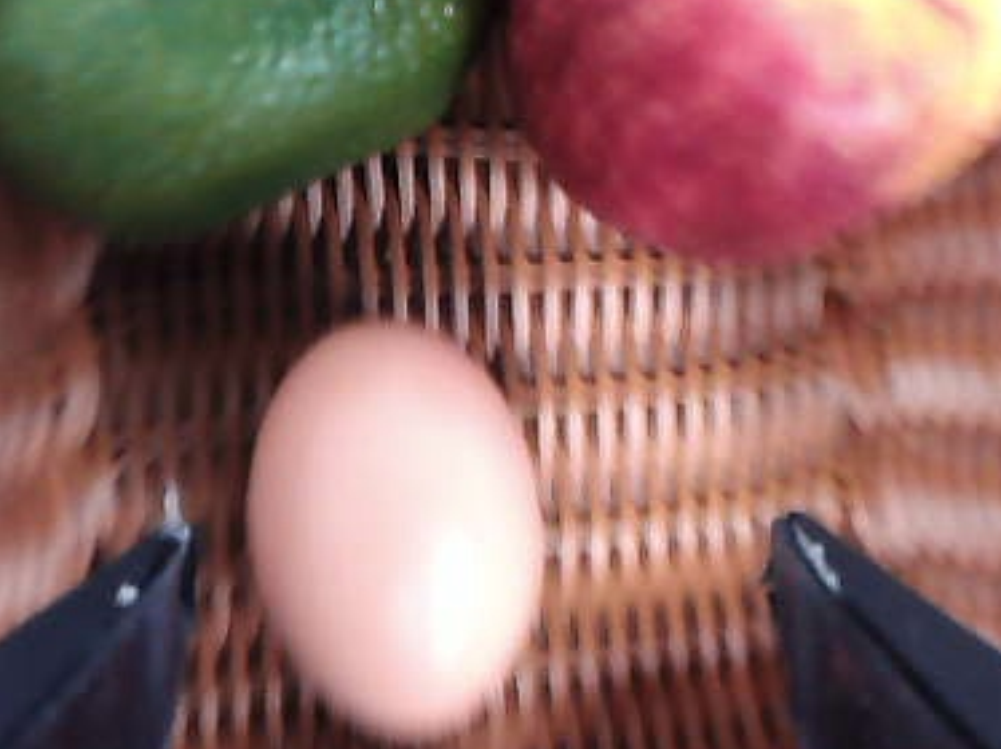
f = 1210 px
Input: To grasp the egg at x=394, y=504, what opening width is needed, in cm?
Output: About 4.2cm
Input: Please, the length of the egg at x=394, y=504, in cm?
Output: About 6.0cm
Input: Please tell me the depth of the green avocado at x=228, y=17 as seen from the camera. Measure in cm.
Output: About 15.3cm
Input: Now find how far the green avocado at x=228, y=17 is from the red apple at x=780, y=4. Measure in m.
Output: About 0.068m
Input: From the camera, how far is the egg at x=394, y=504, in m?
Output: About 0.168m
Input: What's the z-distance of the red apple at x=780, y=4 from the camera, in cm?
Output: About 14.4cm
